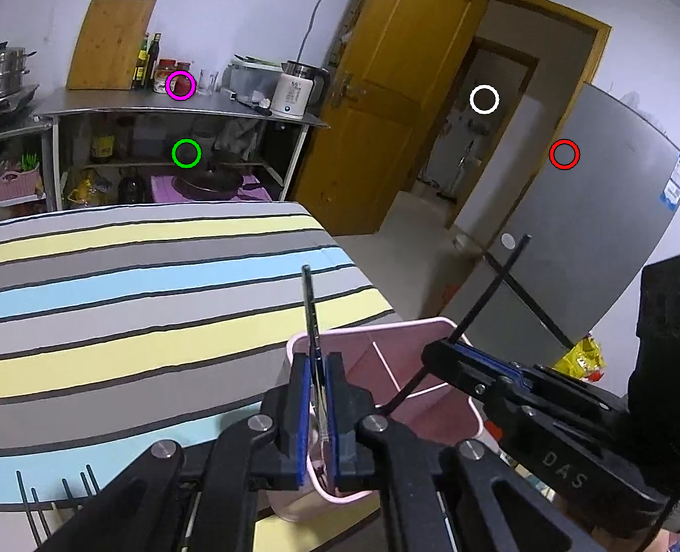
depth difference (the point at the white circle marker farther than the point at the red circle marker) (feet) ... 7
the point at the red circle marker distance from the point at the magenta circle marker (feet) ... 5
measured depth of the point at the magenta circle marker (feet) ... 3
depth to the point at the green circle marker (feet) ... 4
